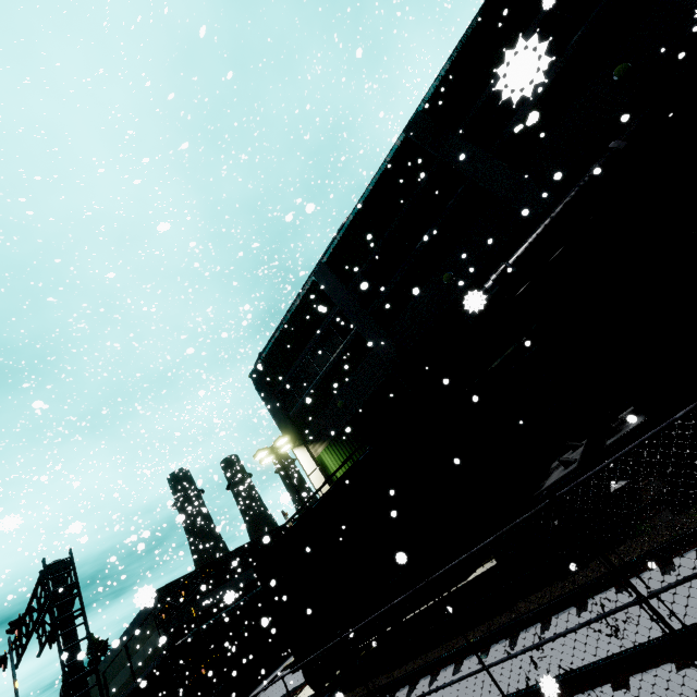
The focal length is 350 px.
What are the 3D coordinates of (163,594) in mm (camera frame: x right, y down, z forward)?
(-16296, 21680, 30766)

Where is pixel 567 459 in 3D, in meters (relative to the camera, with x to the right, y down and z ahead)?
(5.05, 2.54, 8.02)

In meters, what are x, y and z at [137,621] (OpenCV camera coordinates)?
(-19.90, 25.76, 32.91)

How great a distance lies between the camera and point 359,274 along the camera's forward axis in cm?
1725

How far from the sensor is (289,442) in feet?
65.8

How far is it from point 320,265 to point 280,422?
9329mm

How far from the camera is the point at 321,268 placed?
1853 centimetres

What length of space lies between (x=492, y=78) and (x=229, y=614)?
42.0 metres

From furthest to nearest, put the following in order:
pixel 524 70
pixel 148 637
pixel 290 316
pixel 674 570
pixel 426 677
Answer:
pixel 148 637, pixel 290 316, pixel 426 677, pixel 674 570, pixel 524 70

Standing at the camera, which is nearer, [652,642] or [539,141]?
[652,642]

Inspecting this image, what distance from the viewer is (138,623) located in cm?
3278

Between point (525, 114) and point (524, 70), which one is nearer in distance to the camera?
point (524, 70)

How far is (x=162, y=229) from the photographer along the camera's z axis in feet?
14.3

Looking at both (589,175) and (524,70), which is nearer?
(524,70)

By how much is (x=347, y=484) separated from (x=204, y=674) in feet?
91.8

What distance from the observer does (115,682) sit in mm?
36875

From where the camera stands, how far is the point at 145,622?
3250 cm

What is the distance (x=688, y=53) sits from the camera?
33.0ft

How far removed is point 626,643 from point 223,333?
354 inches

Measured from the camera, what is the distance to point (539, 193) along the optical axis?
40.1 ft

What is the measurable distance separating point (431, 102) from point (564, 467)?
15050 mm

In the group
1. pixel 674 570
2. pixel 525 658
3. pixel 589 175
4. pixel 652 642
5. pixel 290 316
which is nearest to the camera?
pixel 652 642

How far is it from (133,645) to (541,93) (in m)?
52.1
